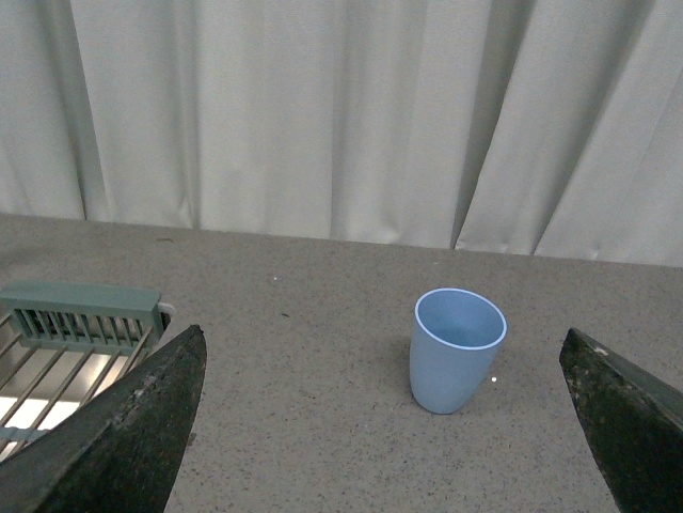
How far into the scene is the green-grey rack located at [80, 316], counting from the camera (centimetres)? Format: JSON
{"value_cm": 49.5}

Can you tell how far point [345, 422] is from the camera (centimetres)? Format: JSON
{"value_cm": 39.6}

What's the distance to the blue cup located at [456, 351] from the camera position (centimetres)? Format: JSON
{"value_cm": 34.2}

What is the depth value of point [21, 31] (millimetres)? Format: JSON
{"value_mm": 529}

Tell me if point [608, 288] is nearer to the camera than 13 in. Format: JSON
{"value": false}

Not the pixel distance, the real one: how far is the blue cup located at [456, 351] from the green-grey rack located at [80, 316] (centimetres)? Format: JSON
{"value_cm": 42.7}

